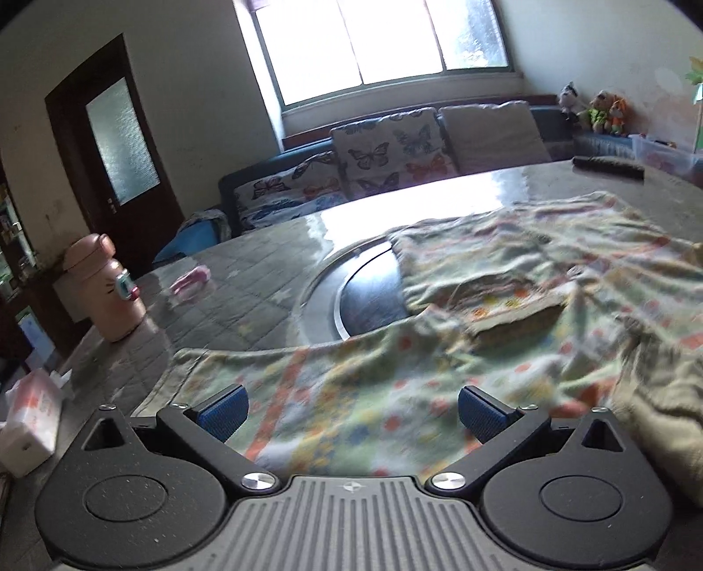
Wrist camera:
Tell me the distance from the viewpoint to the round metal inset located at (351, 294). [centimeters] It's roughly 31.7 centimeters from the lens.
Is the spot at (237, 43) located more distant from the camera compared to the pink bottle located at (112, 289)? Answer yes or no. yes
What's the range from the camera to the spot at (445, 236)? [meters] I'd say 0.362 meters.
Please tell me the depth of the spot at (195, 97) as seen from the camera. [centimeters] The depth is 150.6 centimeters.
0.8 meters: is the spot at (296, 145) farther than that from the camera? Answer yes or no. yes
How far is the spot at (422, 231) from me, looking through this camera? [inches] Close to 15.0 inches.
